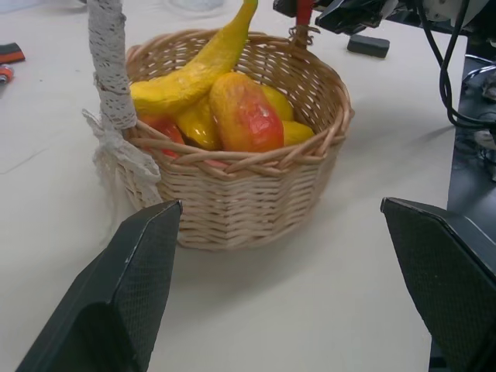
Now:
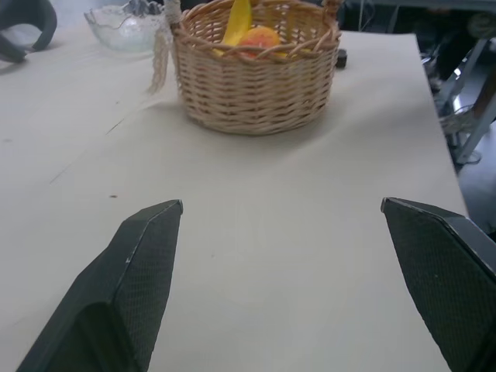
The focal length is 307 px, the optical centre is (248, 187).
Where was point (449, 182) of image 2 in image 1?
[449, 176]
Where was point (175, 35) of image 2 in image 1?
moved
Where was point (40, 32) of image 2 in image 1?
out of view
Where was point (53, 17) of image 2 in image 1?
out of view
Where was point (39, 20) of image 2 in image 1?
out of view
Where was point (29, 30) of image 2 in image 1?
out of view
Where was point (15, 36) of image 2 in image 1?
out of view
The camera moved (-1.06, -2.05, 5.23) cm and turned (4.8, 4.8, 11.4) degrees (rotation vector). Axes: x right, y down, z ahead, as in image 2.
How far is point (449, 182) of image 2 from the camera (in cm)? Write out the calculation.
Same point in image 1: (449, 176)
Lens distortion: small
With the camera's turn undone = (449, 176) rotated by (-4.8, -4.8, -11.4) degrees = (410, 166)
Shift in x = 410 - 449 = -39 px
Pixels from centre = 410 - 248 = 162 px
Depth = (focal length · move right - pixels from centre · move ahead) / shift = (307 · (-1.06) - 162 · 5.23) / (-39) = (-325.42 - 847.26) / (-39) = -1172.68 / (-39) = 30.1 cm
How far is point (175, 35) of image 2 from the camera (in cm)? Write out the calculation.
Same point in image 1: it moved, so can't triangulate
Depth ≈ 31.9 cm
